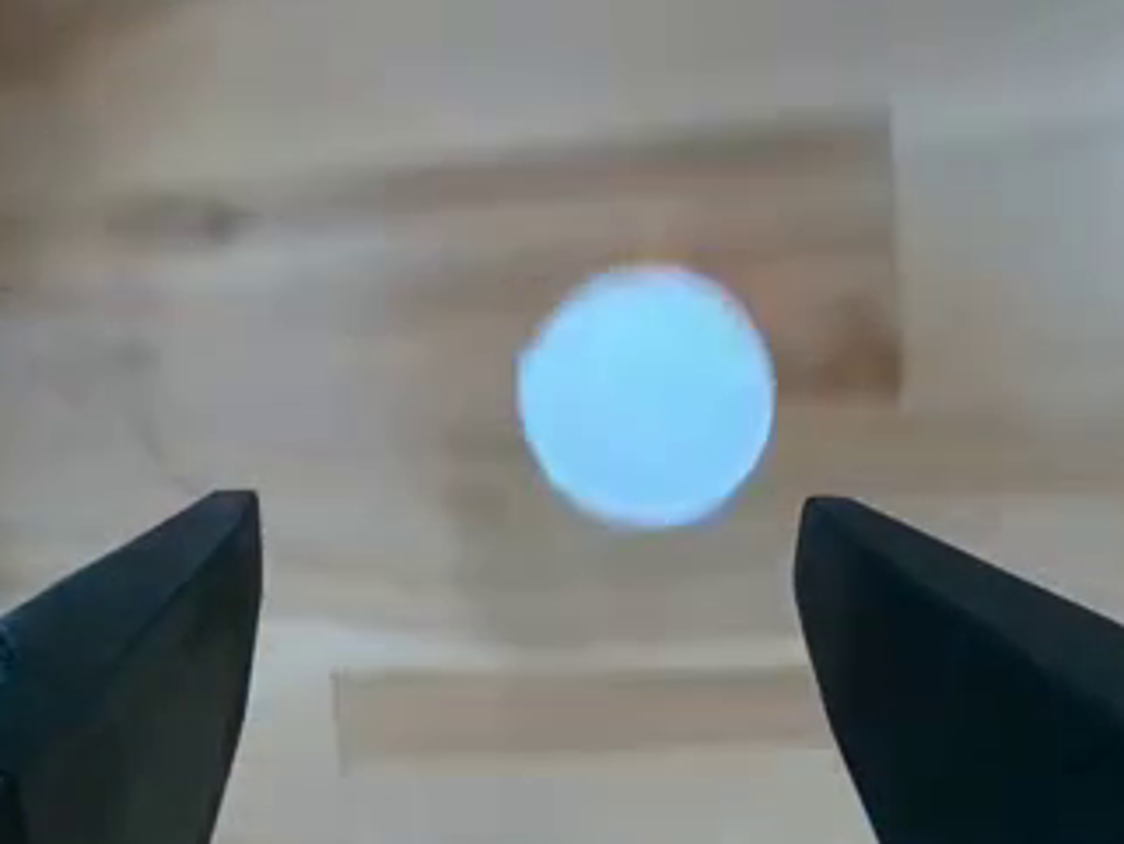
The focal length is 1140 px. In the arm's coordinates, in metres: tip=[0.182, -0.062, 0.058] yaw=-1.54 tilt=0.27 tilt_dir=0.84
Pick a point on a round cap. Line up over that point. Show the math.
Round cap: at (646, 397)
Where the gripper would land: (567, 510)
Error right in the picture ≈ 0.008 m
Error up in the picture ≈ 0.013 m
Picture right, in the arm's axes = (cos(yaw), sin(yaw)) = (cos(-1.54), sin(-1.54)) = (0.031, -1.000)
Picture up, in the arm's axes = (-sin(yaw), cos(yaw)) = (1.000, 0.031)
Move = error right × picture right + error up × picture up = 0.008 × (0.031, -1.000) + 0.013 × (1.000, 0.031) = (0.013, -0.008) m
Target = tip + move = (0.182, -0.062) + (0.013, -0.008) = (0.195, -0.070) m
Length of the move = √(0.013² + (-0.008)²) = 0.015 m
Already lined up (within 0.02 m)? 0.015 < 0.02, so yes
